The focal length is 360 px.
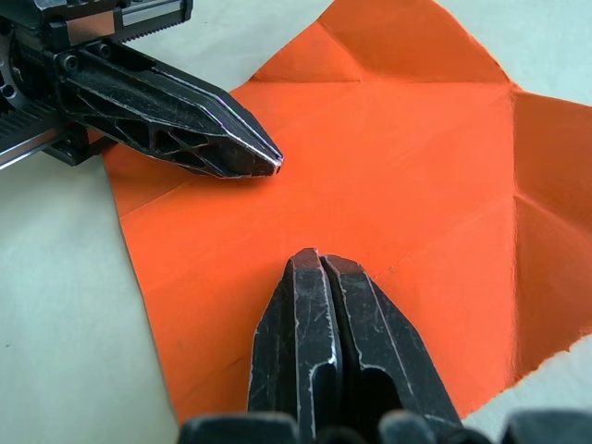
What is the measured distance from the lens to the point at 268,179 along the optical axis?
0.418 ft

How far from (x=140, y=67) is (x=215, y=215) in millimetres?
55

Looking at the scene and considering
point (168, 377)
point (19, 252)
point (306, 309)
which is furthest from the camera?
point (19, 252)

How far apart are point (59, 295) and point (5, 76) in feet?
0.243

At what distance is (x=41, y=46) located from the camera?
109 mm

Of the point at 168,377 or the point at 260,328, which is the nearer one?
the point at 260,328

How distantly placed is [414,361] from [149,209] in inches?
4.31

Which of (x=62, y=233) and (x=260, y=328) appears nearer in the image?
(x=260, y=328)

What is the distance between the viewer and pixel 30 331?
0.362 feet

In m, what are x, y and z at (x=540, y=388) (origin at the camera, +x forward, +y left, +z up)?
(0.080, -0.054, -0.038)

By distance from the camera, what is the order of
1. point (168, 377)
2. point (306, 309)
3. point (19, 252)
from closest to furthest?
point (306, 309)
point (168, 377)
point (19, 252)

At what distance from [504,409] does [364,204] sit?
64mm

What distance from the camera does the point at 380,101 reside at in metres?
0.144

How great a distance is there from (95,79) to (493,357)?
0.139 m

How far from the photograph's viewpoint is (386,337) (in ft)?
0.208

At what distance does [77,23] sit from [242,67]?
0.250 ft

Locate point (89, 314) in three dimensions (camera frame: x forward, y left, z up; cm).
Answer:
(11.1, 6.5, -2.9)

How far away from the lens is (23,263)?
124mm

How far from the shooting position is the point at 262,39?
183 mm

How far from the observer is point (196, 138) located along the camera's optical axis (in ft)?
0.379

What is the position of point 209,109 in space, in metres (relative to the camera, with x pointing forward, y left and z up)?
(0.112, 0.028, 0.034)

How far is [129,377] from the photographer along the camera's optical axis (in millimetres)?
98

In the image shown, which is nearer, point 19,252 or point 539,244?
point 539,244
